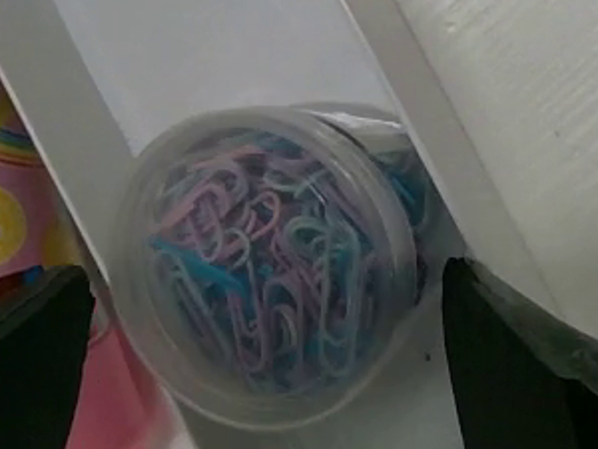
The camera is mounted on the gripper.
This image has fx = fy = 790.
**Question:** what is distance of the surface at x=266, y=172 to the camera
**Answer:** Around 14.4 centimeters.

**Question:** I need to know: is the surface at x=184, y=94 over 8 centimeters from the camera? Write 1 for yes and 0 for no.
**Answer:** 1

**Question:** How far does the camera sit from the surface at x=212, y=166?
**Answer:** Roughly 15.0 centimeters.

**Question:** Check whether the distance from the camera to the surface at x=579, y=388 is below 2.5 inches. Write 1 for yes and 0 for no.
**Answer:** 0

